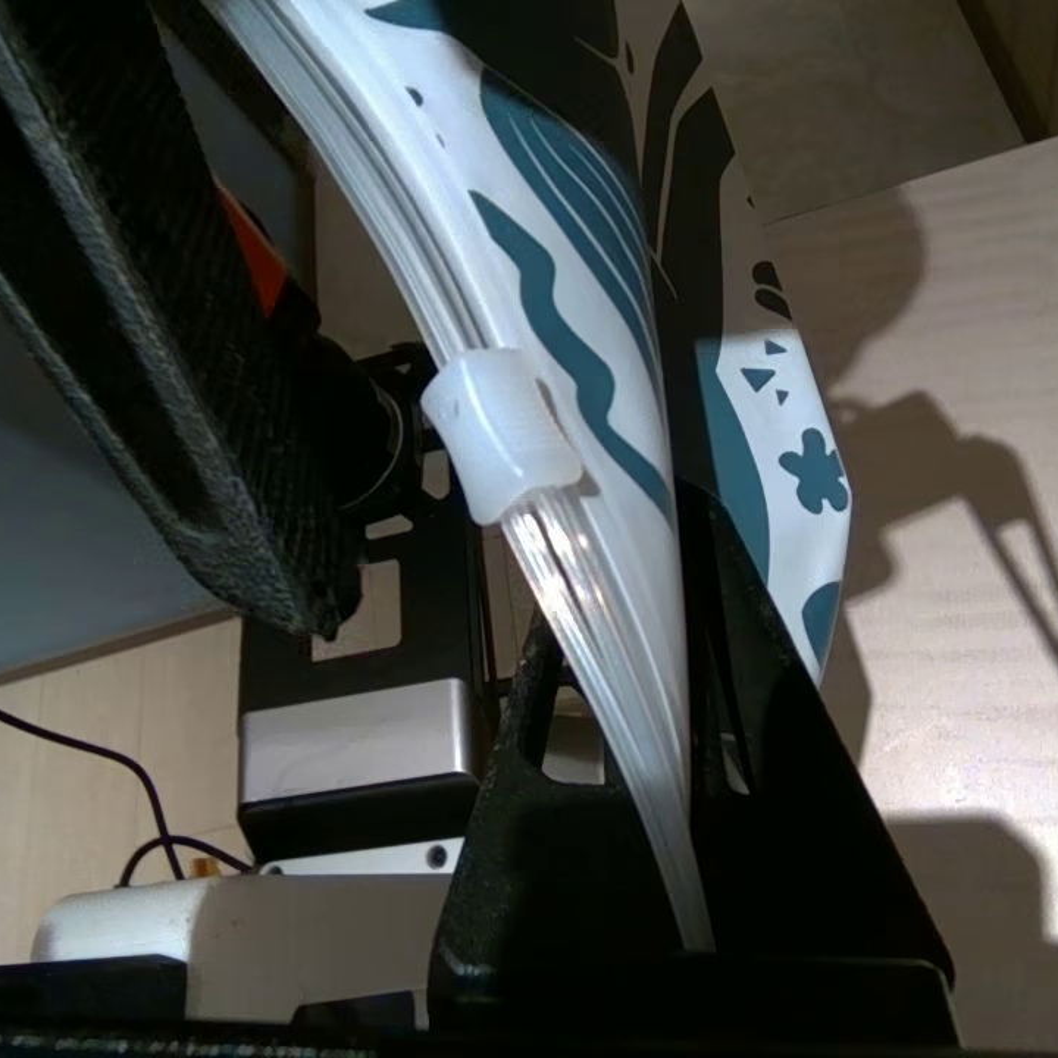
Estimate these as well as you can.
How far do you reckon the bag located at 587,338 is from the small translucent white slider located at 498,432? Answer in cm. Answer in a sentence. The estimated distance from the small translucent white slider located at 498,432 to the bag located at 587,338 is 1.6 centimeters.
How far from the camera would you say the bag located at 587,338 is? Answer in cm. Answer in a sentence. The depth of the bag located at 587,338 is 7.7 centimeters.
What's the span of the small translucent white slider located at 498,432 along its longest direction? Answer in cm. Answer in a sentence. The true length of the small translucent white slider located at 498,432, not its pixel size, is 1.2 centimeters.
